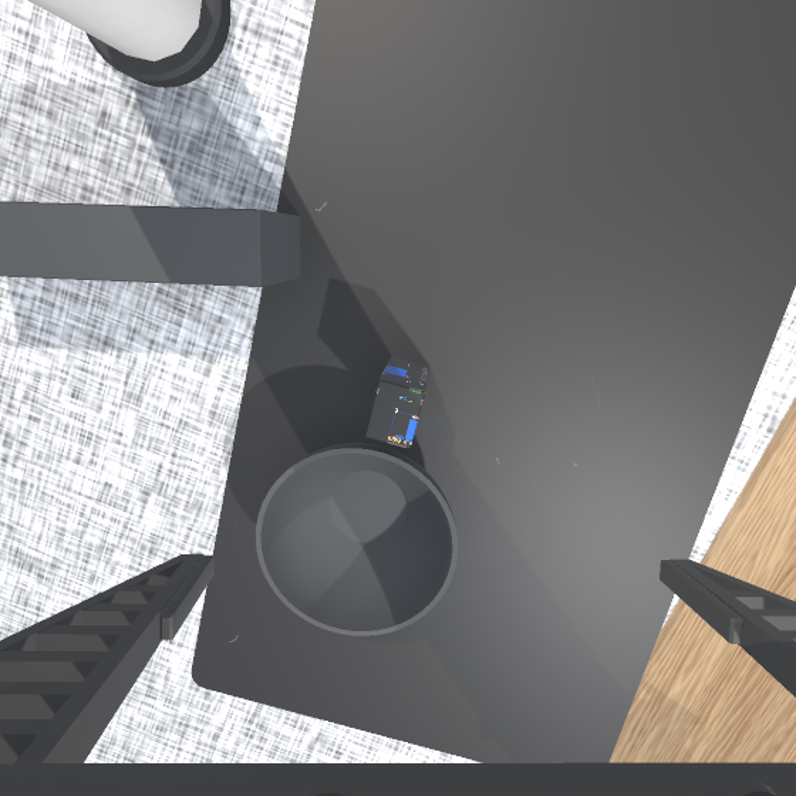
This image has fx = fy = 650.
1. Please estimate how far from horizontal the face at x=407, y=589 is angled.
65 deg.
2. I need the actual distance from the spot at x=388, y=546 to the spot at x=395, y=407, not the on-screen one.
5.6 inches.
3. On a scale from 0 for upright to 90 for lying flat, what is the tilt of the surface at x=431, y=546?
33 deg.
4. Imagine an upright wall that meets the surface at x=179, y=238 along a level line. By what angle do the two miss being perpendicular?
0 deg.
